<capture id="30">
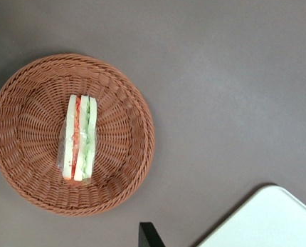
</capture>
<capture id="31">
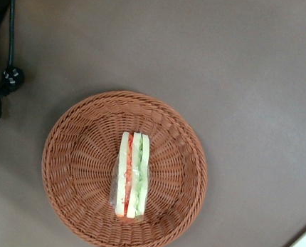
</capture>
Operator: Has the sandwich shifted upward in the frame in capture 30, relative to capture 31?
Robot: yes
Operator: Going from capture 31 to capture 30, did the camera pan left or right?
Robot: right
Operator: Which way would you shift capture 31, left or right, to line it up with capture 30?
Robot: left
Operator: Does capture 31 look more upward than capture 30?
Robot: yes
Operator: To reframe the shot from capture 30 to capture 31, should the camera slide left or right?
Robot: left
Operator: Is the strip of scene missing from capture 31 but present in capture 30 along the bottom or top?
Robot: bottom
